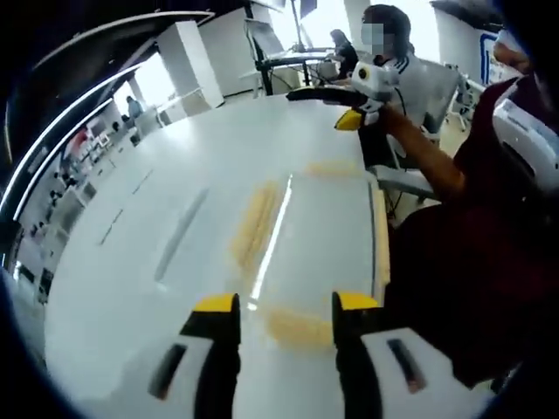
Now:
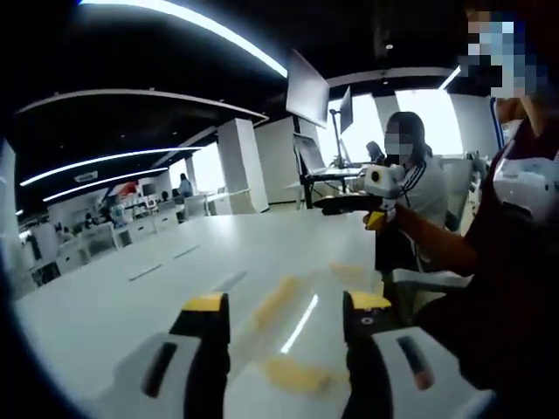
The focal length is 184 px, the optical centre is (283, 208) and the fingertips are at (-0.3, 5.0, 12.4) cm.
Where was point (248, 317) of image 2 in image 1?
[225, 252]
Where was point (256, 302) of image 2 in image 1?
[230, 226]
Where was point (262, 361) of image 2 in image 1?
[254, 311]
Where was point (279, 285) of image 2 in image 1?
[254, 196]
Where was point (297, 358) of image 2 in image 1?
[288, 304]
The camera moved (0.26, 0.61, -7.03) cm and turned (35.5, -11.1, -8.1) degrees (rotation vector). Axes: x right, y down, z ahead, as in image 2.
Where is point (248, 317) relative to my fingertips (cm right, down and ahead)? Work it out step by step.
Same point in image 1: (225, 252)
Lens distortion: too large to triangulate
Depth by eye ≈ 23.3 cm
Right of the camera ≈ -5.1 cm
Down from the camera ≈ 15.9 cm
From the fingertips = (right, down, depth) − fingertips = (-5.1, 15.9, 23.3) − (-0.3, 5.0, 12.4) = (-4.8, 10.9, 10.9) cm
Is that point where the fingertips would close? no
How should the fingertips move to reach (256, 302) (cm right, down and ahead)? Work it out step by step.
Same point in image 1: (230, 226)
Lens distortion: too large to triangulate
Depth by eye ≈ 26.7 cm
Right of the camera ≈ -4.3 cm
Down from the camera ≈ 15.1 cm
From the fingertips = (right, down, depth) − fingertips = (-4.3, 15.1, 26.7) − (-0.3, 5.0, 12.4) = (-4.0, 10.1, 14.3) cm
Is that point where the fingertips would close? no
